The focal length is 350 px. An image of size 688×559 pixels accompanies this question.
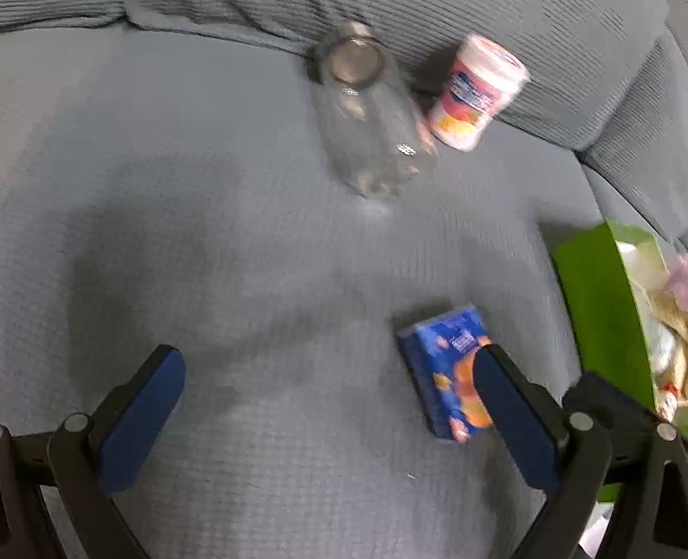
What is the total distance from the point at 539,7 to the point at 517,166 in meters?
0.194

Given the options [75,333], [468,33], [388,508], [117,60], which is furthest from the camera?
[468,33]

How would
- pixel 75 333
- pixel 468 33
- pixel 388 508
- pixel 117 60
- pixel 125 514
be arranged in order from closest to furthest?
1. pixel 125 514
2. pixel 75 333
3. pixel 388 508
4. pixel 117 60
5. pixel 468 33

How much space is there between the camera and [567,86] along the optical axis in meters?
0.329

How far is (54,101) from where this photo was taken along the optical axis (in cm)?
18.4

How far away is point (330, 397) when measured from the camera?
0.612 feet

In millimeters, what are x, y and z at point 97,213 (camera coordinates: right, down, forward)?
(-154, -38, 175)

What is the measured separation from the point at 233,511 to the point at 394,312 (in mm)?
154

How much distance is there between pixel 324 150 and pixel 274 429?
0.659 feet

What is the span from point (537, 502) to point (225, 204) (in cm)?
32.2

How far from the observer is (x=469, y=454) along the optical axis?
0.661ft

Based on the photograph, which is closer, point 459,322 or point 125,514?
point 125,514

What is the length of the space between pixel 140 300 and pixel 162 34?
0.289 metres

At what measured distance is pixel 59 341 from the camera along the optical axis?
0.464 ft

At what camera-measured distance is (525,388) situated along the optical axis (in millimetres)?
85

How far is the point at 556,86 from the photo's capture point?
12.88 inches

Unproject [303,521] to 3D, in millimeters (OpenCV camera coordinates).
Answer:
(-20, 130, 153)

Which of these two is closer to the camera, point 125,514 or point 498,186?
point 125,514

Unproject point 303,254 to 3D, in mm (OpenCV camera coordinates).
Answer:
(-25, -16, 215)

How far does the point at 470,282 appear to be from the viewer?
10.11 inches

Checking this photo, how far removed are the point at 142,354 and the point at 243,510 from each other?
0.319 ft

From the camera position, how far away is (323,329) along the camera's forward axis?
0.201 meters

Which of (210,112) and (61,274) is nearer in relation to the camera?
(61,274)
